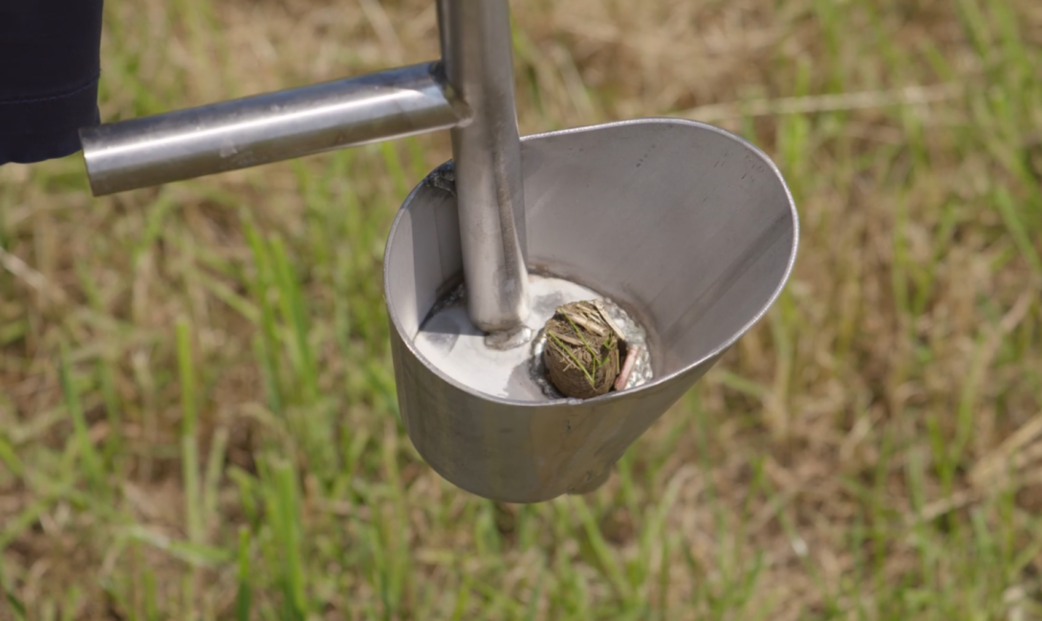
(1) Give me a length estimate for the cylindrical metal rod @ (268, 129). Report lengths in millimeters. Digits only.
Solution: 126
(2) gripper aperture needed for the soil sample clod @ (582, 349) in millimeters? Digits only.
Solution: 31
(3) Jaw opening for the cylindrical metal rod @ (268, 129) in millimeters? Digits only.
Solution: 23
(4) Could you tell me how far apart the cylindrical metal rod @ (268, 129) and the soil sample clod @ (582, 349) really are in millimeters? Digits only.
Solution: 146
(5) Estimate how far from the lens the cylindrical metal rod @ (268, 129) is. Report lengths in millimeters. Digits only.
Solution: 591
